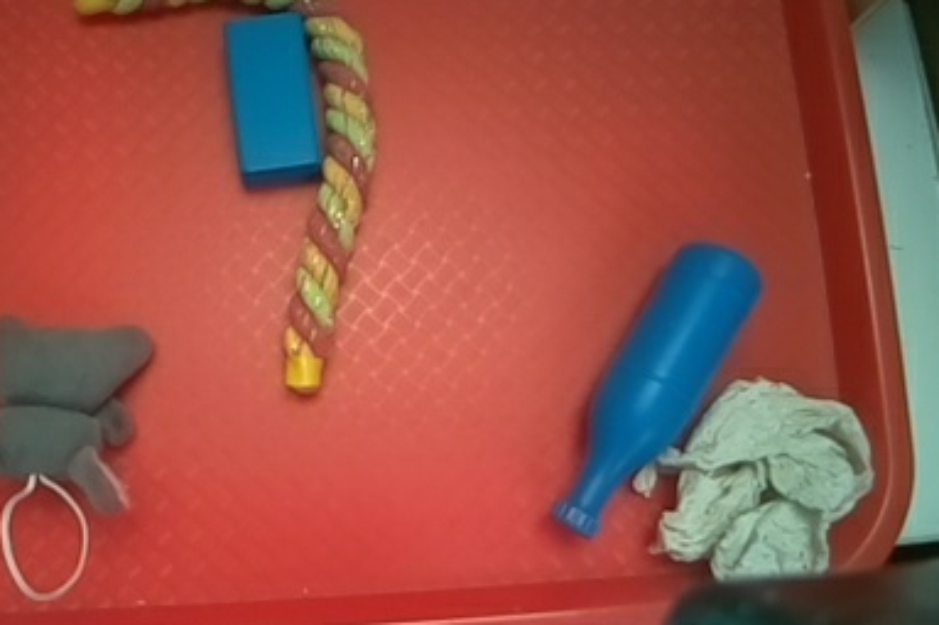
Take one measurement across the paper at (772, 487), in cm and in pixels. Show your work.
Actual size ≈ 6.1 cm
Edge pixels: (680, 449), (845, 518)
Apparent size = √((845 - 680)² + (518 - 449)²) = 179 px
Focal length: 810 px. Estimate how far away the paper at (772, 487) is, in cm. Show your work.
Depth = focal length · actual size / apparent size = 810 · 6.1 / 179 = 27.6 cm
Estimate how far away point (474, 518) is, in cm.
29.1
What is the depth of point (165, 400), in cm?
29.4
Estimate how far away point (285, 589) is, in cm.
28.8
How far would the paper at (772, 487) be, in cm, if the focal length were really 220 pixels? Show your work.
Depth = focal length · actual size / apparent size = 220 · 6.1 / 179 = 7.5 cm
